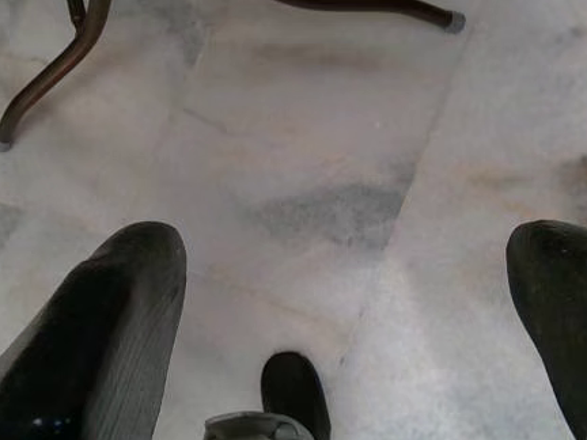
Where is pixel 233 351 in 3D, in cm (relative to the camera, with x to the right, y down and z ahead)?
(-7.3, 15.9, 66.1)

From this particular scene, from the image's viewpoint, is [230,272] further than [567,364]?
Yes

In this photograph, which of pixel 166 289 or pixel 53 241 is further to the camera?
pixel 53 241

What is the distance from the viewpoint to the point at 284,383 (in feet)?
2.082

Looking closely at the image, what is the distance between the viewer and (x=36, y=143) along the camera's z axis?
0.743 m

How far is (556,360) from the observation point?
8.6 cm

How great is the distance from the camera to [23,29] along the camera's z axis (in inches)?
31.23

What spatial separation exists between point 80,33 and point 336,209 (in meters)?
0.358

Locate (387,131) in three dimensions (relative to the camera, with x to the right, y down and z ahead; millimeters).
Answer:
(120, -113, 704)

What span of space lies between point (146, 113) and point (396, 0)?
35.1 cm

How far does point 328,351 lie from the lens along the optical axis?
0.654 metres

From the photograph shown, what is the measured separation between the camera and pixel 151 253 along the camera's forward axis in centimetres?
8.0

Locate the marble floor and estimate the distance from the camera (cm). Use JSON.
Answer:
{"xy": [352, 175], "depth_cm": 69.5}

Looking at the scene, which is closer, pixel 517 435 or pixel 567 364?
pixel 567 364

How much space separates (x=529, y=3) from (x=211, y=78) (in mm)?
433

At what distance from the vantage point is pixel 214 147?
0.716 m

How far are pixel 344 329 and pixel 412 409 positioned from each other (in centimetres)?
11.7

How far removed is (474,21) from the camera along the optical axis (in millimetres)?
729
